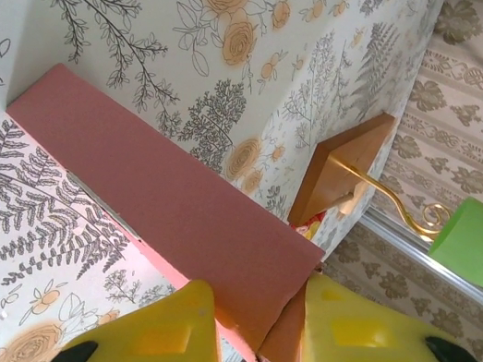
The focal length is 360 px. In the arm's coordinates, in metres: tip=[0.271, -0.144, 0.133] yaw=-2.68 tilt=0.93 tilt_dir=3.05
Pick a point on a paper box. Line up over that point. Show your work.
Paper box: pixel (168, 204)
Going straight down, the gripper lands at: (260, 298)
Error right in the image ≈ 0.002 m
Error up in the image ≈ 0.006 m
Image right, in the arm's axes = (cos(yaw), sin(yaw)) = (cos(-2.68), sin(-2.68)) = (-0.895, -0.445)
Image up, in the arm's axes = (-sin(yaw), cos(yaw)) = (0.445, -0.895)
Move = error right × image right + error up × image up = 0.002 × (-0.895, -0.445) + 0.006 × (0.445, -0.895) = (0.001, -0.006) m
Goal = tip + move = (0.271, -0.144) + (0.001, -0.006) = (0.272, -0.150) m
Length of the move = √(0.001² + (-0.006)²) = 0.006 m
Lined up to begin with (within 0.02 m)? 0.006 < 0.02, so yes
